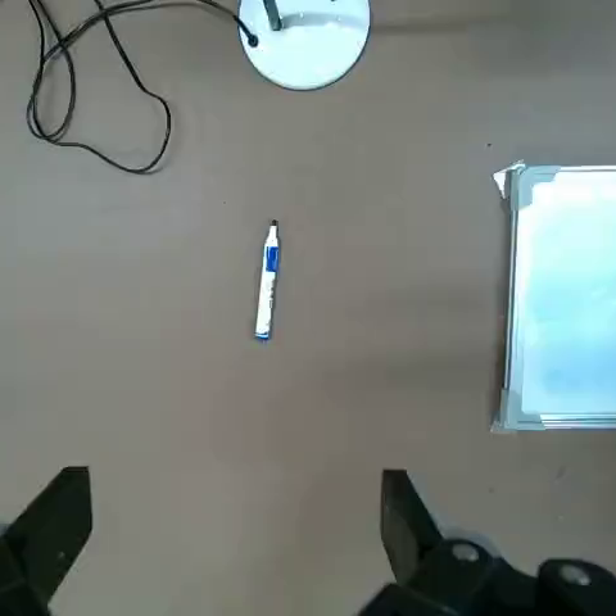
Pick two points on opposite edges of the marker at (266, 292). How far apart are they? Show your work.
Physical span: about 13.5 cm
Endpoints: (261, 339), (275, 220)
Span in the image = sqrt((275 - 261)^2 + (339 - 220)^2) = 120 px
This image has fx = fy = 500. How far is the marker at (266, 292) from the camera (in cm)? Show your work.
Distance = focal length * physical span / span in the image = 500 * 13.5 / 120 = 56.2 cm
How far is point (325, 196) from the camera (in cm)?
56.1
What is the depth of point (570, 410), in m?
0.568
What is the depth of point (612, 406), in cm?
56.7
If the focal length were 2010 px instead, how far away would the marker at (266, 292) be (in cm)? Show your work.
Distance = focal length * physical span / span in the image = 2010 * 13.5 / 120 = 226.1 cm
